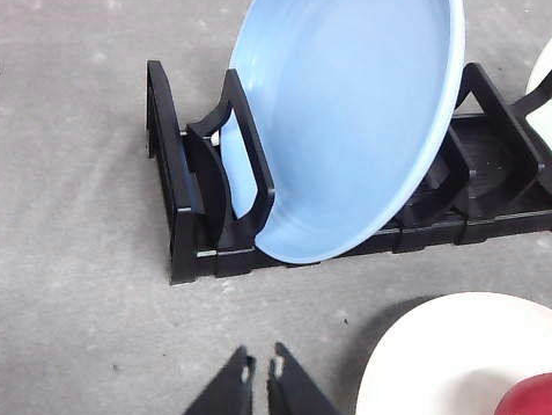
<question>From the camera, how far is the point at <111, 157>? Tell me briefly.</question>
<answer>The point at <111, 157> is at a depth of 38.9 cm.</answer>
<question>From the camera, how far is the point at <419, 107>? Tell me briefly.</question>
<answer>The point at <419, 107> is at a depth of 26.1 cm.</answer>
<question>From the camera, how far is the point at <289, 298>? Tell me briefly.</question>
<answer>The point at <289, 298> is at a depth of 34.8 cm.</answer>
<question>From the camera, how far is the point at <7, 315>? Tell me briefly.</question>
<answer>The point at <7, 315> is at a depth of 30.3 cm.</answer>
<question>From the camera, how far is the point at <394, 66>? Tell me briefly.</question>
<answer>The point at <394, 66> is at a depth of 28.6 cm.</answer>
